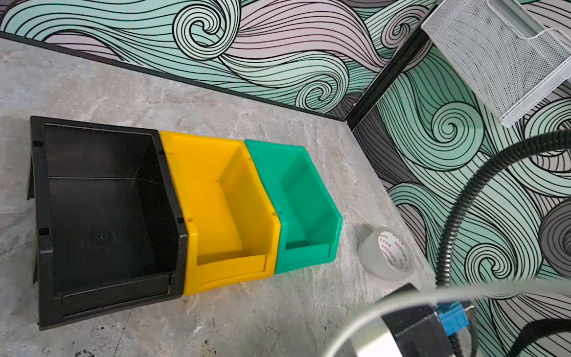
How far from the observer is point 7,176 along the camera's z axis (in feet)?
1.22

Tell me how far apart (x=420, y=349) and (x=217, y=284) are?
10.64 inches

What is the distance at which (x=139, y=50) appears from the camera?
0.61 metres

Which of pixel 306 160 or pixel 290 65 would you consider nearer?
pixel 306 160

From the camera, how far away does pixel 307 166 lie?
549 mm

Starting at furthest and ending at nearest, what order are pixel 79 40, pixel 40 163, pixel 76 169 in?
1. pixel 79 40
2. pixel 76 169
3. pixel 40 163

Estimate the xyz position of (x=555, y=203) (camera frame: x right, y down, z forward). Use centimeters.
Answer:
(51.2, 4.5, 59.1)

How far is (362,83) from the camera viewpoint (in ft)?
2.93

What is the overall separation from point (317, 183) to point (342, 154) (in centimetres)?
28.4

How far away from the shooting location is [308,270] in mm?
510

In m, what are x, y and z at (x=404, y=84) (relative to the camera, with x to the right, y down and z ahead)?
(0.314, -0.228, 0.851)

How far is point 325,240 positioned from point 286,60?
1.360 feet

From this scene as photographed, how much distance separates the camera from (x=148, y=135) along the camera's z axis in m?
0.40

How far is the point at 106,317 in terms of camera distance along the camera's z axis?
13.20 inches

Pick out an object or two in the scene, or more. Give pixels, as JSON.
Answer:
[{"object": "white cable", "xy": [352, 325]}]

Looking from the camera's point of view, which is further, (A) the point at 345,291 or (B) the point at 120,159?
(A) the point at 345,291

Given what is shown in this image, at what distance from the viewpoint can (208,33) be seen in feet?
2.08

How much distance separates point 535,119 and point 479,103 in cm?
11.7
